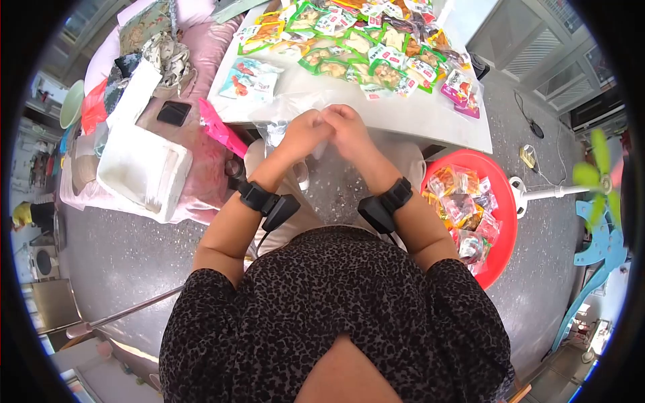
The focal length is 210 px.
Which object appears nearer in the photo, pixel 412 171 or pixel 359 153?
pixel 359 153

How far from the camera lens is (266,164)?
0.298m

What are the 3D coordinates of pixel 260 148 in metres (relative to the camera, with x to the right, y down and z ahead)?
(-0.144, -0.122, 0.443)

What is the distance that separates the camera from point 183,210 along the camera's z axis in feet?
1.626

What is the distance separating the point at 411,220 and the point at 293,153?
215mm

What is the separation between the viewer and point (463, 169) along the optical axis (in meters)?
0.783

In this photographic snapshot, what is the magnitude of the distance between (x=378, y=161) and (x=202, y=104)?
474 mm

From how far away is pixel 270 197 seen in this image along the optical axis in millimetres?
316

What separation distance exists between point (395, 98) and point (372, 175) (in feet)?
0.814

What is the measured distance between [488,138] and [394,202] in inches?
15.90

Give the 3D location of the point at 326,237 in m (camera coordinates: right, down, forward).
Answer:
(0.005, 0.061, 0.353)

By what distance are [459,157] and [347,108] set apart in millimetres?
743

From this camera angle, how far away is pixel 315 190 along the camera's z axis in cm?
89.3

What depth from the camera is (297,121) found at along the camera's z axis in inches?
12.25

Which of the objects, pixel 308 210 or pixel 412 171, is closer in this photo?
pixel 412 171

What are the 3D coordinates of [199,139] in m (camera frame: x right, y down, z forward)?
(-0.371, -0.188, 0.514)

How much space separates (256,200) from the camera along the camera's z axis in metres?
0.304

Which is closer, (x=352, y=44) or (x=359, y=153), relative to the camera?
(x=359, y=153)

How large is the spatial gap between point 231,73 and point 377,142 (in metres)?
0.423

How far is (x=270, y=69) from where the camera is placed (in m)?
0.425

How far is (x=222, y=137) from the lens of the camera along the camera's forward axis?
1.483 ft
